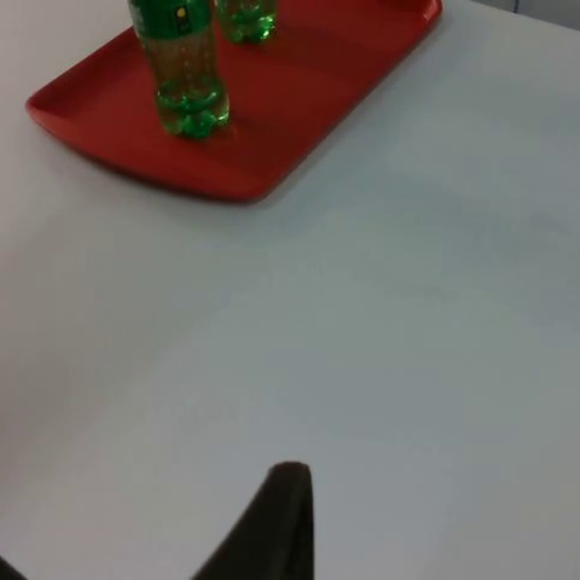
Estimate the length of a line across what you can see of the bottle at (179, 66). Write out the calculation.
Physical span: about 5.2 cm
Opposite edges: (153, 71), (216, 60)
Span in the image = sqrt((216 - 153)^2 + (71 - 60)^2) = 64 px
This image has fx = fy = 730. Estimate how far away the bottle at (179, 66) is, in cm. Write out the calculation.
Distance = focal length * physical span / span in the image = 730 * 5.2 / 64 = 59.3 cm
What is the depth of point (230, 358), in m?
0.491
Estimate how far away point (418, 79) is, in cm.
69.1
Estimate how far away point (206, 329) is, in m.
0.507
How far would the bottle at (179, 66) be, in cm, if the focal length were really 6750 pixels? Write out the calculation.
Distance = focal length * physical span / span in the image = 6750 * 5.2 / 64 = 548.4 cm
